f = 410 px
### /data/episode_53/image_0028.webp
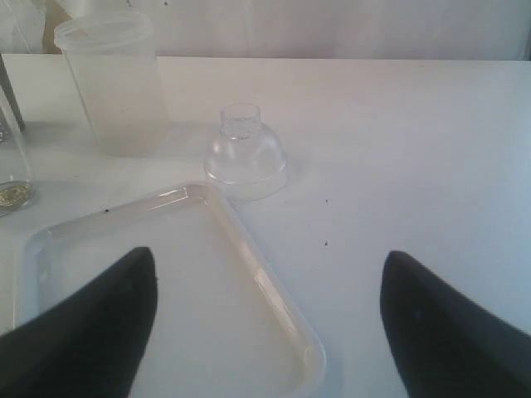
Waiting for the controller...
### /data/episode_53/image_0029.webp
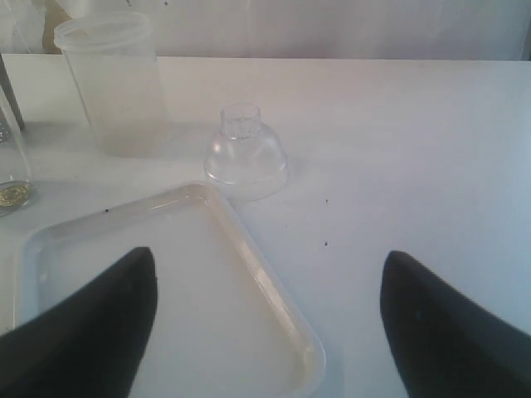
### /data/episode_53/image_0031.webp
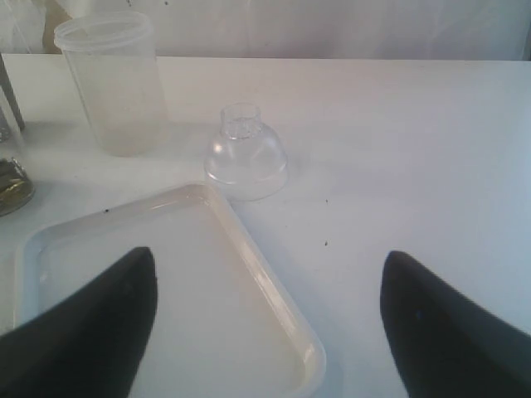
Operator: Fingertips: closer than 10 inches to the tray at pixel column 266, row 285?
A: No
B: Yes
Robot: B: Yes
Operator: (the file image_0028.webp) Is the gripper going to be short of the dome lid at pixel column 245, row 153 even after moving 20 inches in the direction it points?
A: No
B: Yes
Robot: A: No
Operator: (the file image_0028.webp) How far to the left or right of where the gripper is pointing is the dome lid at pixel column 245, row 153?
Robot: left 0.6 inches
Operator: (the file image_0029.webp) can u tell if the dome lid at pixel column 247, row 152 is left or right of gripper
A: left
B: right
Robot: A: left
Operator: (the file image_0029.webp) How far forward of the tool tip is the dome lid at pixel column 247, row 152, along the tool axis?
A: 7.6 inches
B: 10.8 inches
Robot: B: 10.8 inches
